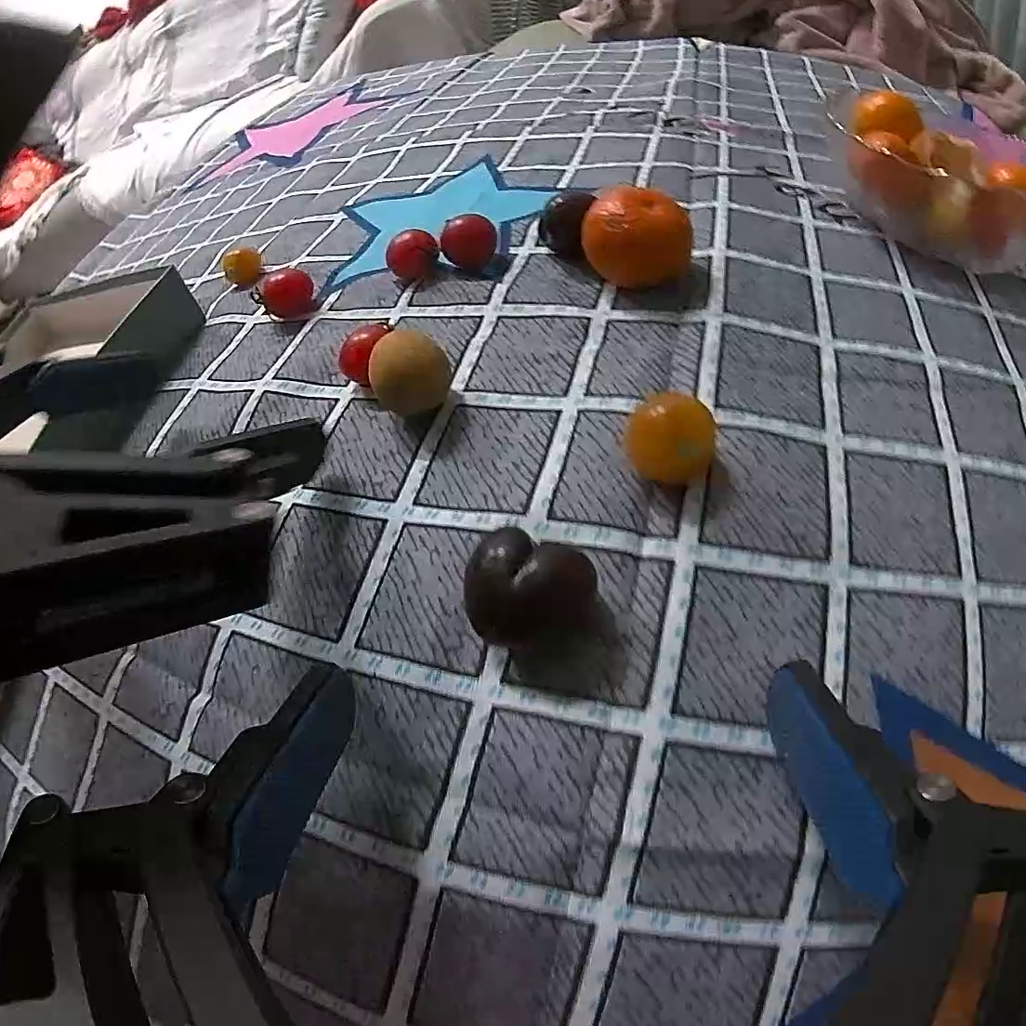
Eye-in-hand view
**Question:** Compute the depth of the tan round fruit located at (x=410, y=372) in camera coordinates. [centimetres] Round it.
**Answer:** Looks like 16 cm.

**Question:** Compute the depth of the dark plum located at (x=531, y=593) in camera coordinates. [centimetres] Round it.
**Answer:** Looks like 11 cm.

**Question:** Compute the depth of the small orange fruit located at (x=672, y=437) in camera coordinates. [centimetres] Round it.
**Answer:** Looks like 14 cm.

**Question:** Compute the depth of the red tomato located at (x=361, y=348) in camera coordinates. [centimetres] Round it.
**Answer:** Looks like 17 cm.

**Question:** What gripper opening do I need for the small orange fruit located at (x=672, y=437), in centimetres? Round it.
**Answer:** Probably around 2 cm.

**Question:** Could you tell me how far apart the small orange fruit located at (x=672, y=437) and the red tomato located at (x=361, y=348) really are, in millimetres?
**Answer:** roughly 103 mm

